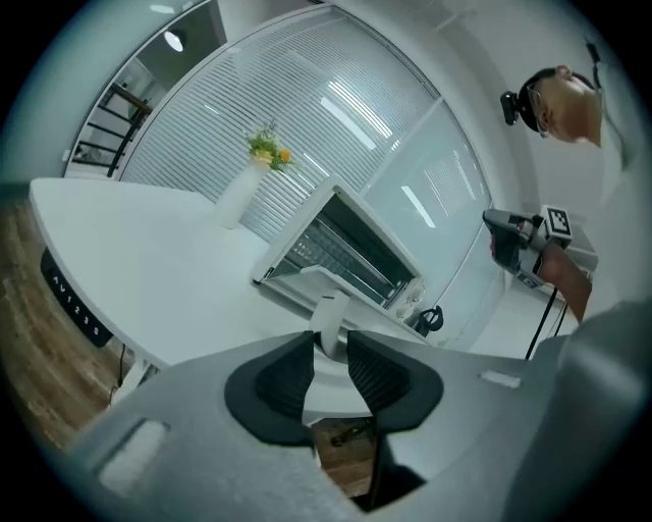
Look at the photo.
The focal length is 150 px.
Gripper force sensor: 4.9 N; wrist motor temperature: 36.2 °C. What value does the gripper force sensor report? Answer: 4.9 N.
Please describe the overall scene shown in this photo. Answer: The wide-angle view shows an indoor room with a white table that holds a vase of flowers and an open, box-shaped appliance. Dark gripper fingers extend into the view from the bottom, and behind the table is a large panel of glass and blinds. On the right, a person wearing glasses and a head-mounted device holds a piece of handheld equipment bearing a black-and-white square marker.
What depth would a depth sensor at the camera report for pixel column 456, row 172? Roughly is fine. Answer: 81 cm.
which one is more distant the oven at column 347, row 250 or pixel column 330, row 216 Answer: The oven at column 347, row 250.
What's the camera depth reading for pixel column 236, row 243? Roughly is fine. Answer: 41 cm.
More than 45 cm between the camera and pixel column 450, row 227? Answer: Yep.
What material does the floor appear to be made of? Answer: Wood or wood-look planks.
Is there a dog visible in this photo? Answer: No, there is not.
